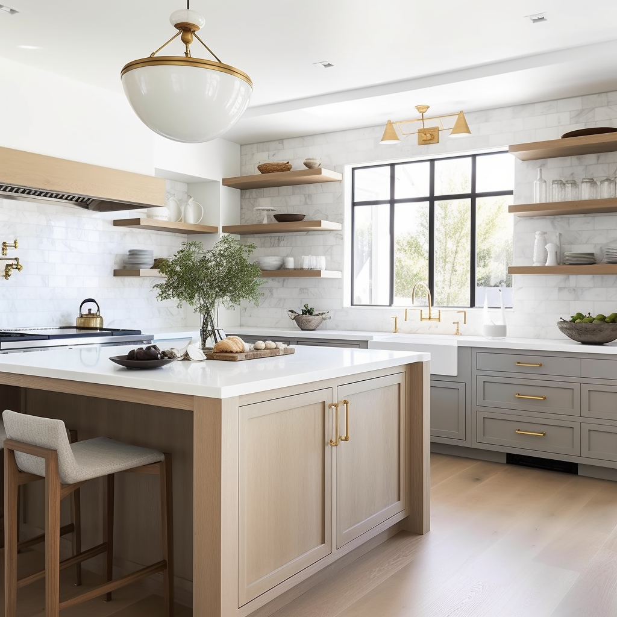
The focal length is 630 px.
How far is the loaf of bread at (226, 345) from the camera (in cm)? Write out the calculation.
Opposite edges: (212, 348), (244, 348)
Actual span ~ 14.1 cm
Apparent span = 244 - 212 = 32 px
Distance = focal length * actual span / apparent span = 630 * 14.1 / 32 = 277.6 cm
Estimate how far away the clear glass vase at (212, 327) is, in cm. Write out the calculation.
Opposite edges: (217, 301), (216, 342)
Actual span ~ 19.6 cm
Apparent span = sqrt((217 - 216)**2 + (342 - 301)**2) = 41 px
Distance = focal length * actual span / apparent span = 630 * 19.6 / 41 = 301.2 cm
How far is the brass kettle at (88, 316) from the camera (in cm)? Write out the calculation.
Opposite edges: (89, 298), (89, 328)
Actual span ~ 23.5 cm
Apparent span = 328 - 298 = 30 px
Distance = focal length * actual span / apparent span = 630 * 23.5 / 30 = 493.5 cm
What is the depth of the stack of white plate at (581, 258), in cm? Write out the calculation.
Opposite edges: (563, 258), (595, 258)
Actual span ~ 23.7 cm
Apparent span = 595 - 563 = 32 px
Distance = focal length * actual span / apparent span = 630 * 23.7 / 32 = 466.6 cm
